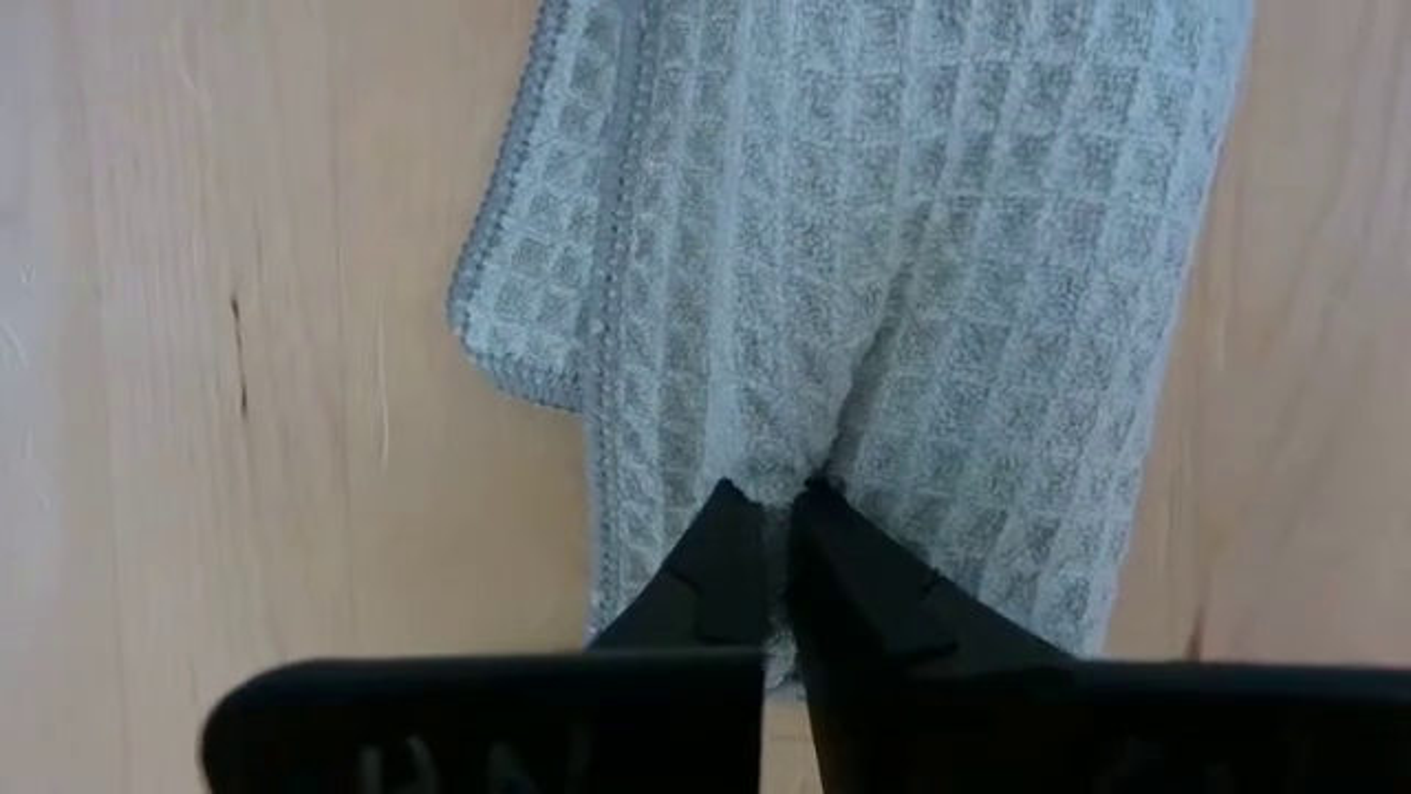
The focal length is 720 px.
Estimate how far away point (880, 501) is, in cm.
10.1
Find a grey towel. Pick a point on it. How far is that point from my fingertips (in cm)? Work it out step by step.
Where the fingertips would meet: at (777, 529), depth ≈ 11.0 cm
Grey towel: at (830, 245), depth ≈ 9.8 cm
Ahead = object depth - fingertip depth = 9.8 - 11.0 = -1.2 cm
Right of the fingertips ≈ 0.6 cm
Down from the fingertips ≈ -4.1 cm
Straight-line distance = sqrt(ahead^2 + right^2 + down^2) = sqrt((-1.2)^2 + 0.6^2 + (-4.1)^2) = 4.3 cm
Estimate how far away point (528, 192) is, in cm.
10.9
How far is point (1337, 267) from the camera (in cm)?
10.7
